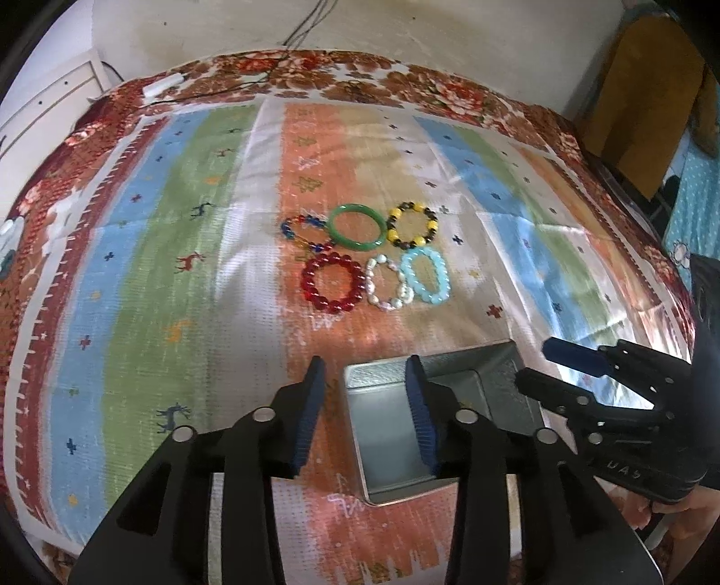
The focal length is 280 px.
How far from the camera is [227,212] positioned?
303 millimetres

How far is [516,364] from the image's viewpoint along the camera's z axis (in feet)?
0.632

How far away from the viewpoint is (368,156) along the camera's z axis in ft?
1.406

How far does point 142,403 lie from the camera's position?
16.7 cm

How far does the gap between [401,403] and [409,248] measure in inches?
7.23

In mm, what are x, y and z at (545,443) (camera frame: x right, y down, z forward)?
(50, 41, 57)

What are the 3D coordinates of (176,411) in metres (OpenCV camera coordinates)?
(-0.155, 0.094, 0.174)

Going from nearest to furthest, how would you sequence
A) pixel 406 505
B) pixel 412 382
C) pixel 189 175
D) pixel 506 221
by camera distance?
pixel 412 382 → pixel 406 505 → pixel 189 175 → pixel 506 221

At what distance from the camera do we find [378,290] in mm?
289

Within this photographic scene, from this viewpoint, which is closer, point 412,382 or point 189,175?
point 412,382

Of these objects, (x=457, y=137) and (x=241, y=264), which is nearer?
(x=241, y=264)

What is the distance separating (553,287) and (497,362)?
235 millimetres

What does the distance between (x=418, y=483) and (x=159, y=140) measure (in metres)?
0.685

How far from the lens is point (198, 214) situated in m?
0.291

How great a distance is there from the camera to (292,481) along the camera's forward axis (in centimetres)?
17.0

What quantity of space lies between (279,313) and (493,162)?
58.7 cm

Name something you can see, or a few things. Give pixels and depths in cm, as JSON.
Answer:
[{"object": "open grey metal tin", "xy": [396, 432], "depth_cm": 20.8}]

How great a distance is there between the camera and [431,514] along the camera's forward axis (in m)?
0.168
